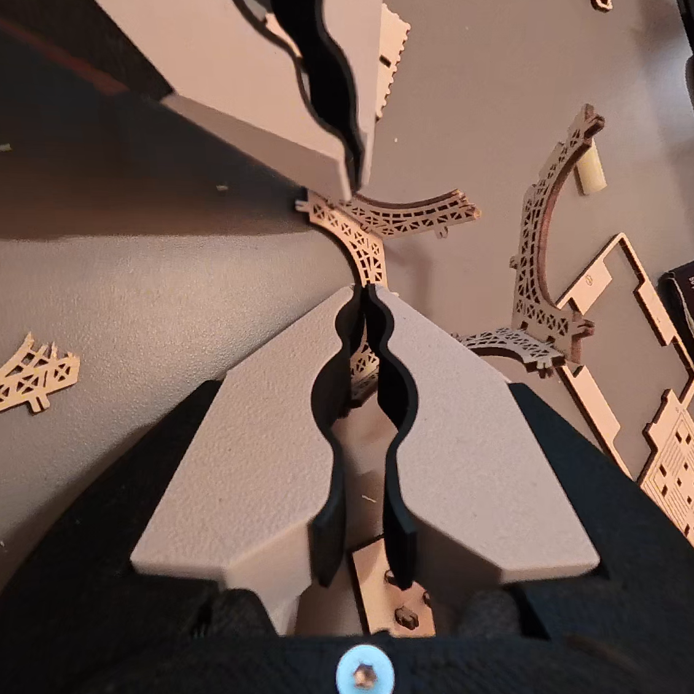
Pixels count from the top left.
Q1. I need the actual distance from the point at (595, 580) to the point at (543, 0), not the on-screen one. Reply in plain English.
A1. Estimated: 27.8 cm.

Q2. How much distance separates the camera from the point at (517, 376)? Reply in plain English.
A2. It's roughly 18.7 cm from the lens.

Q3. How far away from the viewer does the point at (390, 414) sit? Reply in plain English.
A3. Depth: 11.1 cm.

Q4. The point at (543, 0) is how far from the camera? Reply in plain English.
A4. Around 23.8 cm.

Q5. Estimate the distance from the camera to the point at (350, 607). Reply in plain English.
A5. 13.9 cm, roughly.

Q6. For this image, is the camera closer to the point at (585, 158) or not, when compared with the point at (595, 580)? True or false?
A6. false

